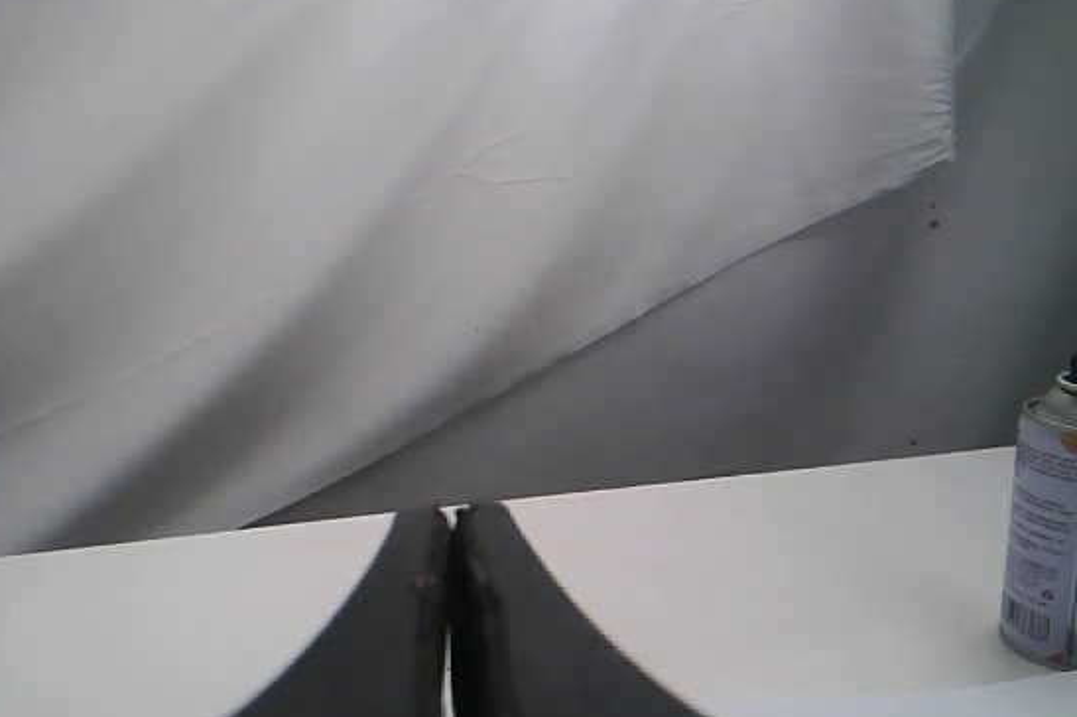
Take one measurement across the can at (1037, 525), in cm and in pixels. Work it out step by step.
Physical size ≈ 13.9 cm
Edge pixels: (1037, 396), (1037, 662)
Size in pixels = 662 − 396 = 266 px
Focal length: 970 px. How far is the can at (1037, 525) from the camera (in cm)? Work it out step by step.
Depth = focal length × physical size / size in pixels = 970 × 13.9 / 266 = 50.7 cm
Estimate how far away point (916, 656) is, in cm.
52.0
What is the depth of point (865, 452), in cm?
110.6
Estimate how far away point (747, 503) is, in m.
0.710
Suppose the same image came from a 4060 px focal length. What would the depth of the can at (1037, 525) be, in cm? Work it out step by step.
Depth = focal length × physical size / size in pixels = 4060 × 13.9 / 266 = 212.2 cm
